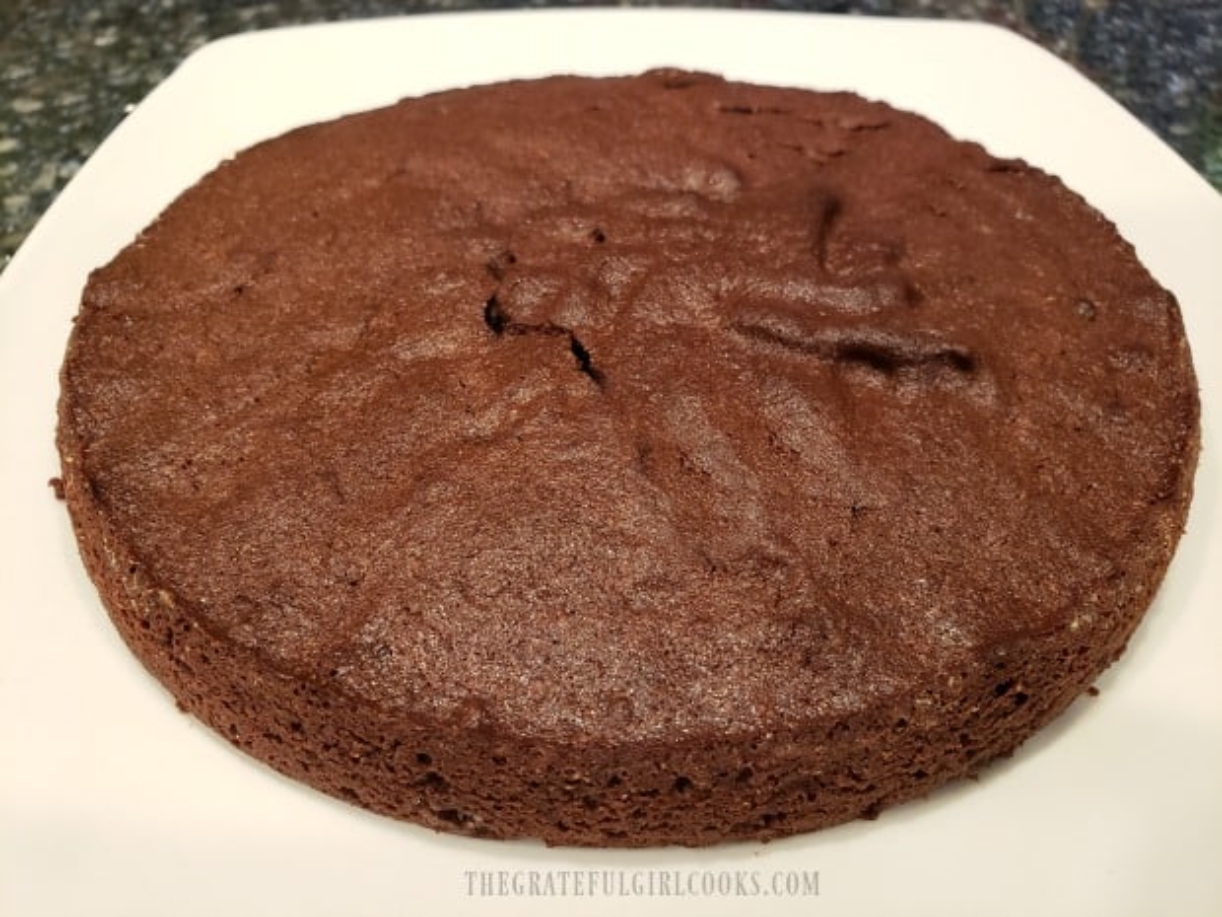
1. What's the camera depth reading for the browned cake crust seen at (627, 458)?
38.9 centimetres
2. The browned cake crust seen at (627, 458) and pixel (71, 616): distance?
12.3 centimetres
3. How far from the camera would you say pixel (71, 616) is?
41.1 centimetres
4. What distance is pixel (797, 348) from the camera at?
40.6 centimetres
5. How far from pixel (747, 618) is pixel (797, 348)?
6.4 centimetres
